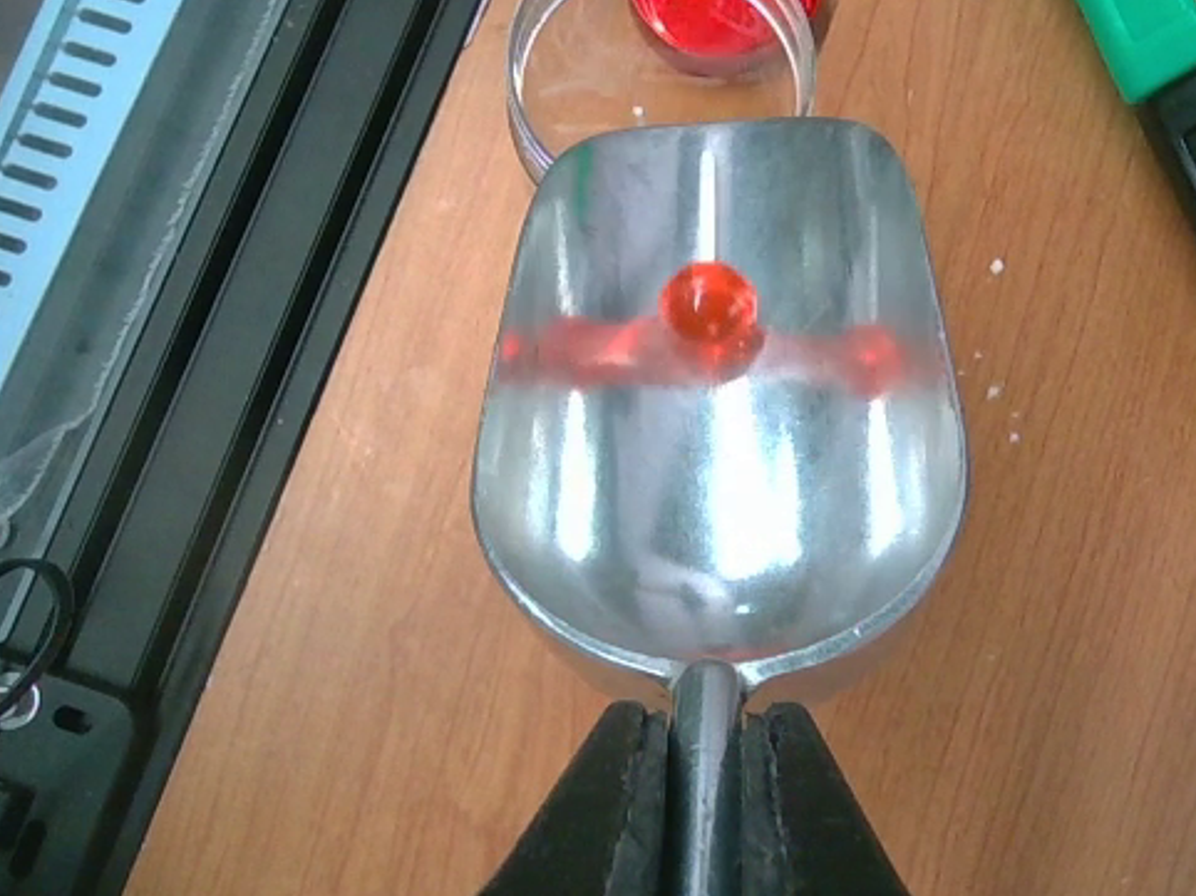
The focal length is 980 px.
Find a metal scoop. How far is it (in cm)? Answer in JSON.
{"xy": [708, 492], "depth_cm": 11.3}
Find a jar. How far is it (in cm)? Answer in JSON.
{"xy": [524, 65], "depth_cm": 20.3}
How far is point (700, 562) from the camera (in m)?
0.109
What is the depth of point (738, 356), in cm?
12.3
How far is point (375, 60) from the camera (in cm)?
31.2
